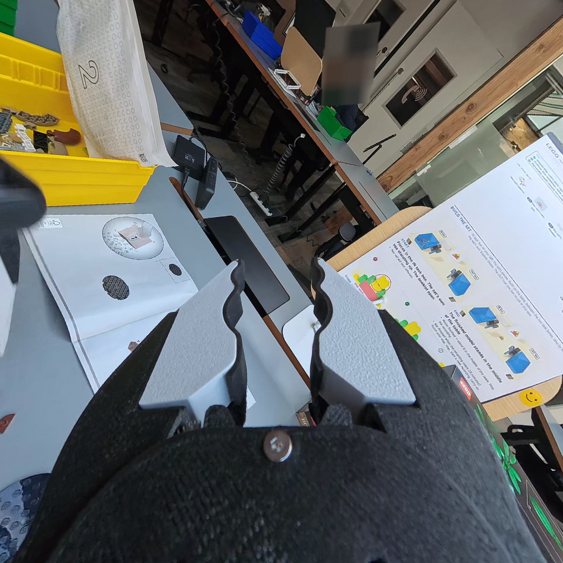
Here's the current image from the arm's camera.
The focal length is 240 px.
How far off is the point at (396, 256) from the point at (449, 94)? Answer in centimetres. Number only.
445.0
How far off is the point at (305, 179) from the point at (169, 520)? Answer in centimetres. Number only.
255.3
How far off is the point at (7, 249) from the point at (445, 163)? Answer in centimetres. Number only.
421.1
Find out if the point at (7, 249) is farther than 22 cm from the camera
No
I need to know which is nearer the camera, the point at (0, 96) or the point at (305, 179).
point at (0, 96)
Please determine whether the point at (169, 520) is closer to the camera than the point at (396, 256).
Yes
What's the camera depth reading for the point at (445, 163)? Answer in centimetres. Number only.
321.2
Estimate depth: the point at (449, 94). Answer in centimetres. Number only.
329.1
